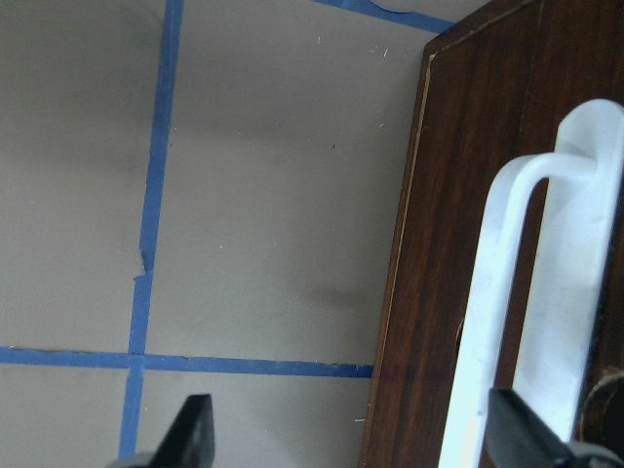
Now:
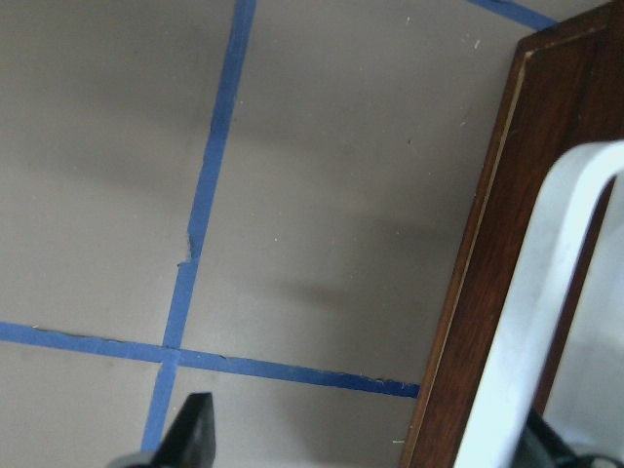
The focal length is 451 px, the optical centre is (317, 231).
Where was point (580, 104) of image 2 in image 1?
[467, 99]
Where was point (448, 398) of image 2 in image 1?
[393, 373]
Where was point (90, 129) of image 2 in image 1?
[41, 166]
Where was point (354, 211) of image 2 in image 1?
[291, 213]
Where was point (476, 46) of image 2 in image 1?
[385, 54]
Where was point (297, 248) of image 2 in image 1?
[242, 252]
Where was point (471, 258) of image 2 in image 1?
[401, 245]
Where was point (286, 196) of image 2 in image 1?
[226, 207]
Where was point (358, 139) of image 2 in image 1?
[286, 149]
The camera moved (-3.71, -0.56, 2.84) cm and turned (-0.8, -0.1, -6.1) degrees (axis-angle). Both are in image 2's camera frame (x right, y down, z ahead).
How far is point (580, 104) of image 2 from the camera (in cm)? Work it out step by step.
Match in image 1: (467, 99)
Lens distortion: small
Without the rotation = (467, 99) rotated by (0.8, 0.1, 6.1) degrees = (482, 109)
Parallax in x = 482 − 580 = -98 px
Pixels from centre = 482 − 317 = 165 px
Depth = (focal length × move right − pixels from centre × move ahead) ÷ parallax = (451 × (-3.71) − 165 × 2.84) ÷ (-98) = (-1673.21 − 468.6) ÷ (-98) = -2141.81 ÷ (-98) = 21.9 cm
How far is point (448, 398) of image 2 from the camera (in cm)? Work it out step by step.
Match in image 1: (393, 373)
Lens distortion: small
Without the rotation = (393, 373) rotated by (0.8, 0.1, 6.1) degrees = (378, 373)
Parallax in x = 378 − 448 = -70 px
Pixels from centre = 378 − 317 = 61 px
Depth = (focal length × move right − pixels from centre × move ahead) ÷ parallax = (451 × (-3.71) − 61 × 2.84) ÷ (-70) = (-1673.21 − 173.24) ÷ (-70) = -1846.45 ÷ (-70) = 26.4 cm
